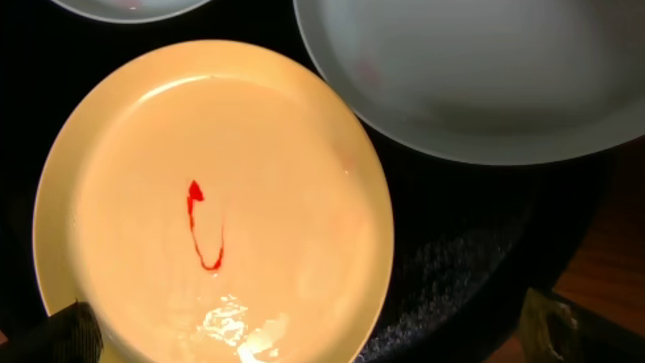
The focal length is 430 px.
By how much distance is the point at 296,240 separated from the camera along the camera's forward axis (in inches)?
8.15

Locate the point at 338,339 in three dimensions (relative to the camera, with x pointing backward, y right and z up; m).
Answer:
(-0.199, 0.007, -0.073)

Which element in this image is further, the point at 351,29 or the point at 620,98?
the point at 351,29

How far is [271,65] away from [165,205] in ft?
0.297

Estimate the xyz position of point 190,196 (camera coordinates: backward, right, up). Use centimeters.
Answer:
(-21.7, -6.8, -0.7)

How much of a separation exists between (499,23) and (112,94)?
0.188 metres

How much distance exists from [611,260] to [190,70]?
0.215 meters

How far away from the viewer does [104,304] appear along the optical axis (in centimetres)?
22.3

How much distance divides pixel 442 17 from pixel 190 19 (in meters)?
0.131

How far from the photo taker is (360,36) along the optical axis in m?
0.201

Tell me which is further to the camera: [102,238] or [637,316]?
[102,238]

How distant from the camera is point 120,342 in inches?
8.67

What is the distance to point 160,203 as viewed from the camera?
0.722 ft

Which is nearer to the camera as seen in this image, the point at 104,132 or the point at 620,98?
the point at 620,98

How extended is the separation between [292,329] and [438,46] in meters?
0.147

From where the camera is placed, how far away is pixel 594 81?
17.1cm

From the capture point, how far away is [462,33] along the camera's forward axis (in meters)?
0.189

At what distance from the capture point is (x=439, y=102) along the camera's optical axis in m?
0.193

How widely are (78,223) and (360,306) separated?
0.157 meters

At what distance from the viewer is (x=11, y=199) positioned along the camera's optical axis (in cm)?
24.1

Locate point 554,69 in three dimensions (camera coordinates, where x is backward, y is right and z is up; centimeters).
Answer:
(-17.7, 9.4, 4.5)
